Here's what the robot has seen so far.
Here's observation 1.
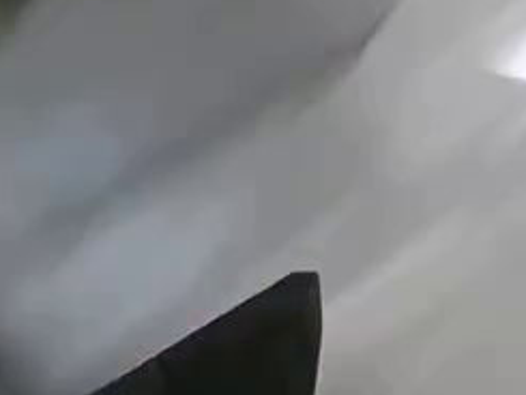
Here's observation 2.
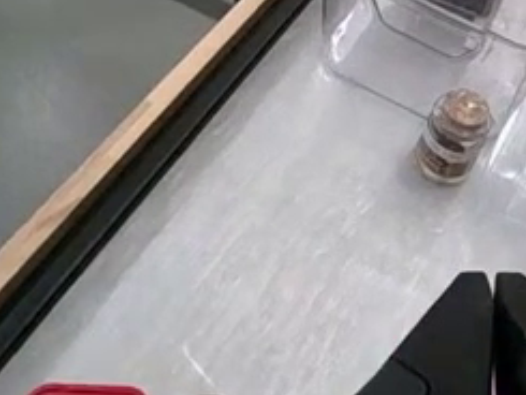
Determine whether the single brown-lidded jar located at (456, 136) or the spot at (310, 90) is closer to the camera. The nearer one is the single brown-lidded jar located at (456, 136).
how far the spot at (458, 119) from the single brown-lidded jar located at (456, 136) It's about 1.1 cm.
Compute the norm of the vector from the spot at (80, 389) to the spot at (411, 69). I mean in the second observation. About 33.5 cm.
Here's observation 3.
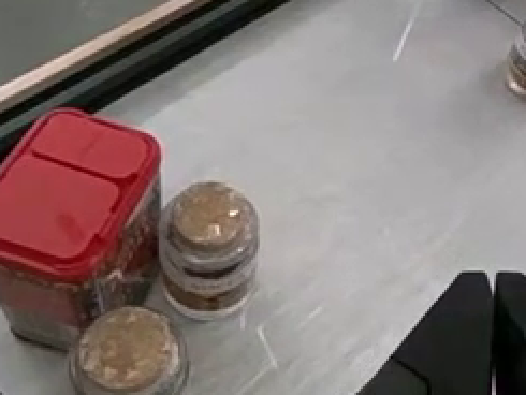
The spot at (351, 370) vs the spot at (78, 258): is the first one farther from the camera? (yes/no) yes
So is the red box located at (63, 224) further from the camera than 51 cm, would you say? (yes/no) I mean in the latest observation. no
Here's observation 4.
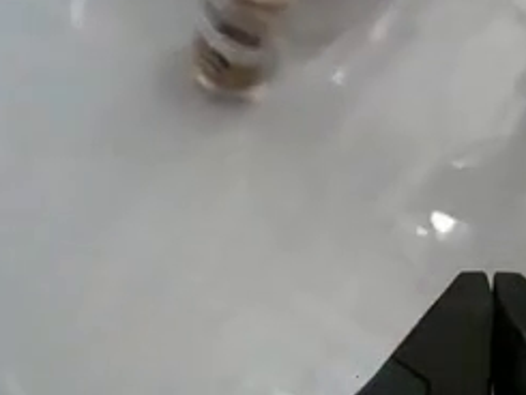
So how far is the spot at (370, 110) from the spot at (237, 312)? About 14.0 cm.
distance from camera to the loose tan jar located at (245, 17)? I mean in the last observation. Depth: 31.0 cm.
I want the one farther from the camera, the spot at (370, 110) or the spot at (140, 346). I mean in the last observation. The spot at (370, 110) is farther.
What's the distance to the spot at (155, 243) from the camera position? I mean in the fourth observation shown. About 29.0 cm from the camera.
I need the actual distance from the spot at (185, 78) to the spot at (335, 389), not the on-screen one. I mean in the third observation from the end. Around 23.0 cm.
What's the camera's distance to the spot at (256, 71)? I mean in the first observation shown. Looks like 31.6 cm.
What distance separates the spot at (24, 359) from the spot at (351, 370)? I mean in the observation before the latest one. I'd say 13.6 cm.
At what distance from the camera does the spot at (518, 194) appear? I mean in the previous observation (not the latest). Maybe 37.8 cm.
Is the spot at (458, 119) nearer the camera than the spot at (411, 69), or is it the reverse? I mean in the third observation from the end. The spot at (458, 119), by the look of it.
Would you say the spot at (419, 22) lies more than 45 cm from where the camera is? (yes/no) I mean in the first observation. no
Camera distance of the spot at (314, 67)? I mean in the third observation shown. Roughly 42.4 cm from the viewpoint.
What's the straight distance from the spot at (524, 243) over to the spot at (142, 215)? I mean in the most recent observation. It comes to 18.3 cm.
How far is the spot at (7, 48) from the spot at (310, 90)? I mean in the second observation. Approximately 130.8 cm.
